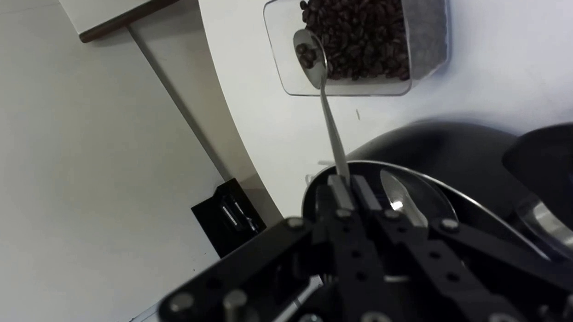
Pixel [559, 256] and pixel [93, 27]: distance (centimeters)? approx. 159.8 centimeters
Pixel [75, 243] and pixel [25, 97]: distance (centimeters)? approx. 56.0 centimeters
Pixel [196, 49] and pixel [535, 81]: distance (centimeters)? approx. 154.9 centimeters
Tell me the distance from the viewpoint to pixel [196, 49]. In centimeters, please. approx. 158.2 centimeters
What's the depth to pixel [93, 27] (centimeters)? approx. 134.7 centimeters
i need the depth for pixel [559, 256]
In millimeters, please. approx. 167 millimeters
